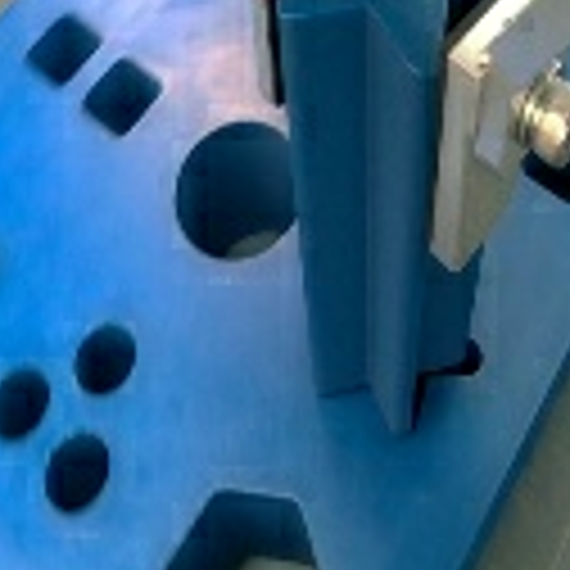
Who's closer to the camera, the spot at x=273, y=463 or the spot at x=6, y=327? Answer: the spot at x=273, y=463
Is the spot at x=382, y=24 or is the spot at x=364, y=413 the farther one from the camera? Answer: the spot at x=364, y=413
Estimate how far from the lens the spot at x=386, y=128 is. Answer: 12.1 centimetres
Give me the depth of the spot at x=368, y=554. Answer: 18.2 centimetres
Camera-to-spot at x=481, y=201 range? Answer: 12.0 centimetres
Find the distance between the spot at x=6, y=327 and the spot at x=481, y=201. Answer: 16.1 centimetres
